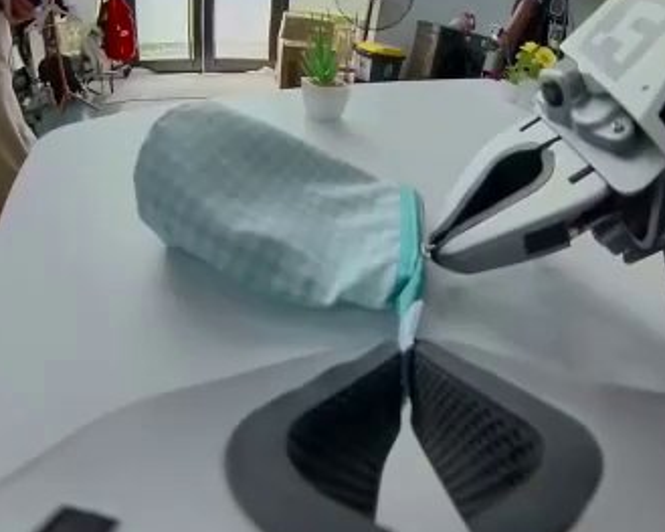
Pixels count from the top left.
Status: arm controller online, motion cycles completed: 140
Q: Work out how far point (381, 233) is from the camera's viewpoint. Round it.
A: 21 centimetres
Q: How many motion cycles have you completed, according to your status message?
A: I have completed 140 motion cycles.
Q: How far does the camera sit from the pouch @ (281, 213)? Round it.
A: 19 centimetres
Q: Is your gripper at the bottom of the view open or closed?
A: It's closed at the tips, which are pinching a bit of fabric.
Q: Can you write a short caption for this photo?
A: Two robot grippers work at the edge of a checked fabric item on a white table.
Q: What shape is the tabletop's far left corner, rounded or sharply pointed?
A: The far left corner of the tabletop is rounded.
